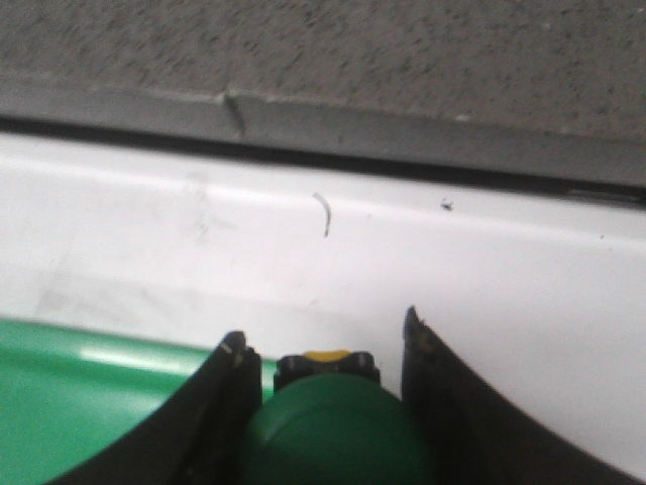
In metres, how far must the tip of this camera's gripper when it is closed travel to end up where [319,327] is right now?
0.154

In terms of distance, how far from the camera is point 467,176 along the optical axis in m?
0.289

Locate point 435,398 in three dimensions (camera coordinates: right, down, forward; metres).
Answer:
(0.020, 0.029, 0.088)

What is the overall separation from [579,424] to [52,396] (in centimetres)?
27.3

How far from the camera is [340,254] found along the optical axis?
280 mm

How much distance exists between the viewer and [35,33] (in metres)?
0.217

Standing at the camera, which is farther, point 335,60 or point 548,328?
point 548,328

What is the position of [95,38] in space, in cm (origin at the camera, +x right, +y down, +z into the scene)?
(-9.6, -8.2, 21.5)

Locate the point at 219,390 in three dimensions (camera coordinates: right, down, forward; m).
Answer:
(-0.017, 0.027, 0.086)

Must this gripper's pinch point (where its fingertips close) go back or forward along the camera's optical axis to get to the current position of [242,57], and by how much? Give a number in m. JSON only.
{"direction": "forward", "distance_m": 0.094}

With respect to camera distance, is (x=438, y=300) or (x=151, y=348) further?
(x=438, y=300)

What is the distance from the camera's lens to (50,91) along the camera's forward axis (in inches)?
9.17

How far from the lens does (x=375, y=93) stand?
0.204m

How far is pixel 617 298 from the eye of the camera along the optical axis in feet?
0.882

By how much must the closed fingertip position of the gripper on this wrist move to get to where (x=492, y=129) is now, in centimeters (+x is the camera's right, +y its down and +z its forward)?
(6.8, -7.3, 8.9)

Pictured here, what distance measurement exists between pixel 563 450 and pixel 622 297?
240mm

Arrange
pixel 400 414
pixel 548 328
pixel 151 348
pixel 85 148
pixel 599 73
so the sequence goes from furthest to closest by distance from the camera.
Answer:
pixel 85 148 > pixel 548 328 > pixel 151 348 > pixel 599 73 > pixel 400 414

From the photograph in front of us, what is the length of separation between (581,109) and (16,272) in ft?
0.966

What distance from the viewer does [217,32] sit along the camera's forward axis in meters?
0.213

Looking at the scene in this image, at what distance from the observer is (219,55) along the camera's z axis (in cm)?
21.1

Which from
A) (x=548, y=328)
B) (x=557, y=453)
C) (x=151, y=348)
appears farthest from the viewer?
(x=548, y=328)

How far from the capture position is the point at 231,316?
0.889 feet

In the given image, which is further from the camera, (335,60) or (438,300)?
(438,300)

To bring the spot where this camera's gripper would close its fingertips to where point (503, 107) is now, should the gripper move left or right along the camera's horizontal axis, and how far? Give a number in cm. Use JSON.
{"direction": "right", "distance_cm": 7.0}

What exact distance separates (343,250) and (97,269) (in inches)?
5.45

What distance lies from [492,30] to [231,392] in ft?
0.609

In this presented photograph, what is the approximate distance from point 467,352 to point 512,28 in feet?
0.521
